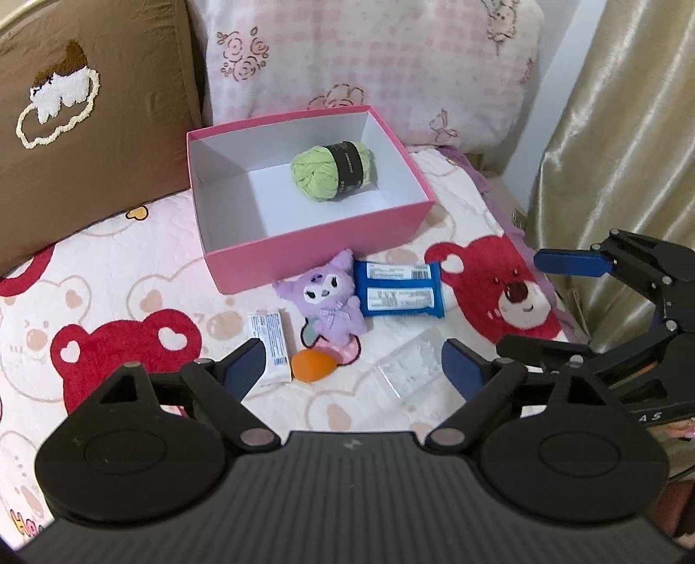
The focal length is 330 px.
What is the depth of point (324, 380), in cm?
37.5
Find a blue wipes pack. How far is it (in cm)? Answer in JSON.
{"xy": [385, 288], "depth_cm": 43.1}
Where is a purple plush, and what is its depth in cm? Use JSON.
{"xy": [322, 294], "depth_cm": 38.6}
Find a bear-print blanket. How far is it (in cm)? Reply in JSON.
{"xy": [124, 290], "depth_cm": 36.6}
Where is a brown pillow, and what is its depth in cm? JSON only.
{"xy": [100, 106], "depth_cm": 27.4}
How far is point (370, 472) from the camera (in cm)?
5.2
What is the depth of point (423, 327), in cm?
42.9
